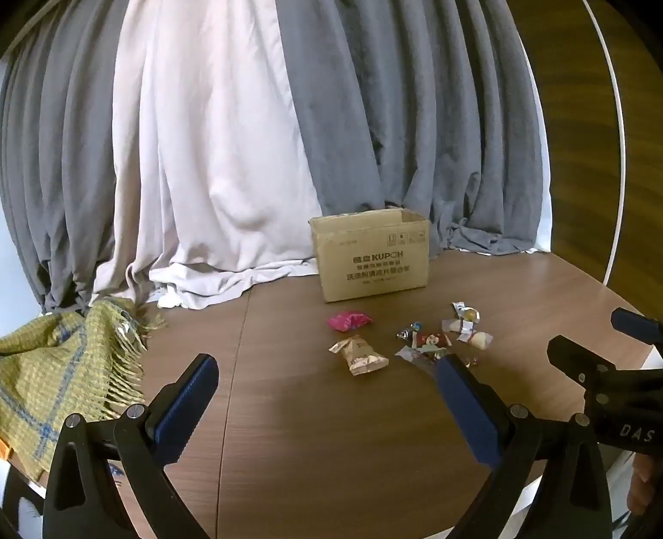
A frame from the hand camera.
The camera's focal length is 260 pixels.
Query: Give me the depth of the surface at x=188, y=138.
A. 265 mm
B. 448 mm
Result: B
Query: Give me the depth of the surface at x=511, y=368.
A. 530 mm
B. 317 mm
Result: B
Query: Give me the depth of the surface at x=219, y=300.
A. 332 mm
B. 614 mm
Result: B
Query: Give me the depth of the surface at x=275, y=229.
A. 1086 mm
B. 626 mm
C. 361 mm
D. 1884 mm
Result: B
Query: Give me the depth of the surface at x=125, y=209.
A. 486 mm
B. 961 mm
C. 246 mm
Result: A
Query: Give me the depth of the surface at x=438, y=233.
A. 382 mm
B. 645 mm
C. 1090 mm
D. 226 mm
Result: B
